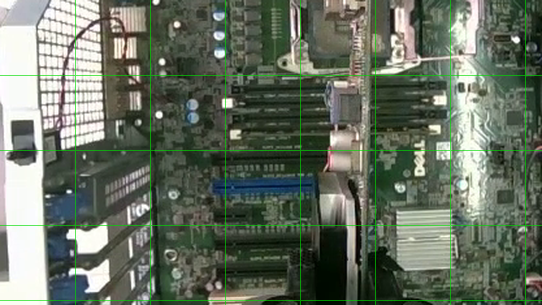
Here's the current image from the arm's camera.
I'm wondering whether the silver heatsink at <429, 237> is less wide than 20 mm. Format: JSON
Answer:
{"answer": false}
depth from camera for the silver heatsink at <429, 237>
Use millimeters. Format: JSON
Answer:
{"answer_mm": 373}
